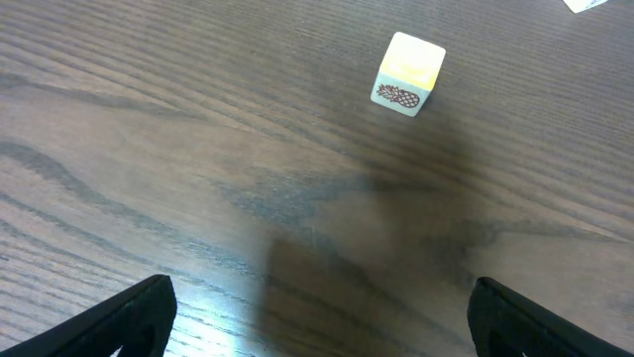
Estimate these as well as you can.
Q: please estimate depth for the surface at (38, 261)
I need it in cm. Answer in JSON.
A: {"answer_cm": 16.5}
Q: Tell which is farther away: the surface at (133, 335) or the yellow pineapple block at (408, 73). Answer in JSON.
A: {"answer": "yellow pineapple block at (408, 73)"}
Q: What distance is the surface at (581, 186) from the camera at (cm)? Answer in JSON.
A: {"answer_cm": 18.6}
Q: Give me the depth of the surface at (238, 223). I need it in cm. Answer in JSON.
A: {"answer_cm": 17.4}
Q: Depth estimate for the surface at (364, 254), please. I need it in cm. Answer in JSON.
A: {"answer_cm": 17.1}
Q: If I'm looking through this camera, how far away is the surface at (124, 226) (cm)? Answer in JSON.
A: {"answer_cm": 17.2}
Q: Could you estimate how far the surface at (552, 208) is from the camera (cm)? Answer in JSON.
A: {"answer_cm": 18.1}
